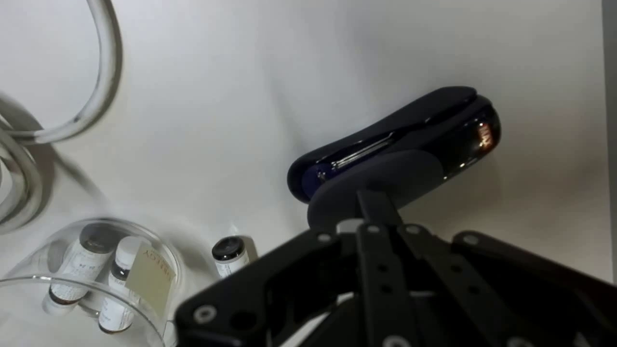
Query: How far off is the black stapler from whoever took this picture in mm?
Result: 193 millimeters
